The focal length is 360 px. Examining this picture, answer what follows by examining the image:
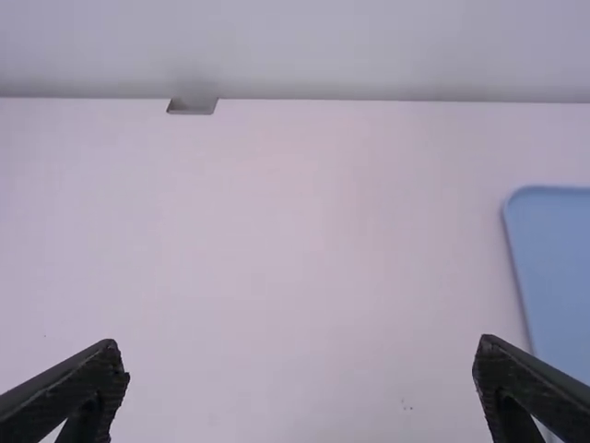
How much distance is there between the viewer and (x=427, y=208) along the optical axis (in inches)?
14.17

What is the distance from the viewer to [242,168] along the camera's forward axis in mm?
407

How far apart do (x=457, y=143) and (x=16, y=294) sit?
480 mm

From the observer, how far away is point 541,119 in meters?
0.415

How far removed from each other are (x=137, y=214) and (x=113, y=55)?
0.236 m

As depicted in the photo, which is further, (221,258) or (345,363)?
(221,258)

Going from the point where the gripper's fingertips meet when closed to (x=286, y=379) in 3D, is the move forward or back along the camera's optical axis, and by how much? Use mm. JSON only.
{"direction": "forward", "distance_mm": 189}

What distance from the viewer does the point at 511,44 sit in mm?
395

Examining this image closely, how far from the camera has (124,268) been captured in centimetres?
34.9

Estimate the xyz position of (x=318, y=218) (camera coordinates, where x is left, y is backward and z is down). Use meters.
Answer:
(-0.022, -0.363, -0.008)

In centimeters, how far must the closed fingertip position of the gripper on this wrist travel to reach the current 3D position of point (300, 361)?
20.9

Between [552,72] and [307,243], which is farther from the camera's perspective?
[552,72]

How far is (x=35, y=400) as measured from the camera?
2.57 inches

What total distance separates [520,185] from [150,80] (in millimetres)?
474

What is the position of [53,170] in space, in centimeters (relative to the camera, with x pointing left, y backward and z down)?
(29.0, -42.9, -6.7)

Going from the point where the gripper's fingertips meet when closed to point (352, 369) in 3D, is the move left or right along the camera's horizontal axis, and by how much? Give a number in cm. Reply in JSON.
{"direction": "right", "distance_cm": 4.4}

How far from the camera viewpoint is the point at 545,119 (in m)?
0.414

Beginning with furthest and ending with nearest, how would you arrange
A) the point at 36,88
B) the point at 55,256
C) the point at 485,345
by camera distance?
the point at 36,88 > the point at 55,256 > the point at 485,345

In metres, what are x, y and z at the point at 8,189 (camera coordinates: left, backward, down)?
(0.335, -0.418, -0.042)

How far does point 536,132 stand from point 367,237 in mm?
241

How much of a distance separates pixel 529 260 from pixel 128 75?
52.4 centimetres

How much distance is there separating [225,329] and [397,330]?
5.70 inches

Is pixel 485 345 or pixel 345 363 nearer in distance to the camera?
pixel 485 345

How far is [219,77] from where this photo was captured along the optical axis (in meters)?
0.476

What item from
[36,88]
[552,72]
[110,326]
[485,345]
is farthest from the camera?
[36,88]

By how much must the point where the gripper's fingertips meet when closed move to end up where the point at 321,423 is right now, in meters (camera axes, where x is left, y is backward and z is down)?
(-0.018, -0.171, 0.111)

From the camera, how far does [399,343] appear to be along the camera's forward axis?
292 millimetres
